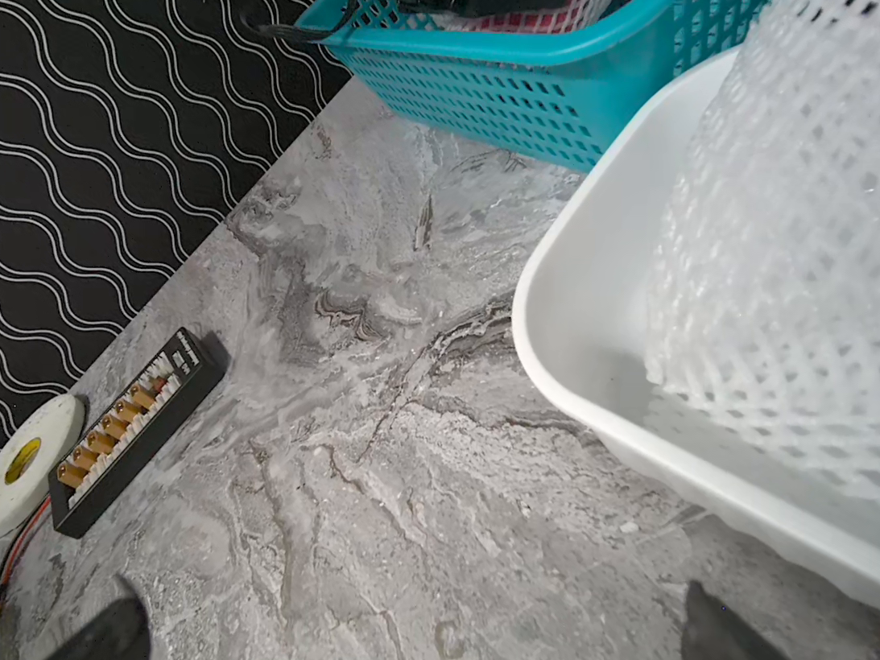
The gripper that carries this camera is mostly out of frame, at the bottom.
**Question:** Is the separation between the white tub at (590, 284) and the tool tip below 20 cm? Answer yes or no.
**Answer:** yes

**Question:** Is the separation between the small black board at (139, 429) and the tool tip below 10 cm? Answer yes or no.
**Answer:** no

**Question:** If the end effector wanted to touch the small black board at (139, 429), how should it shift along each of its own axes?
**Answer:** left: 19.4 cm, down: 13.8 cm and forward: 23.7 cm

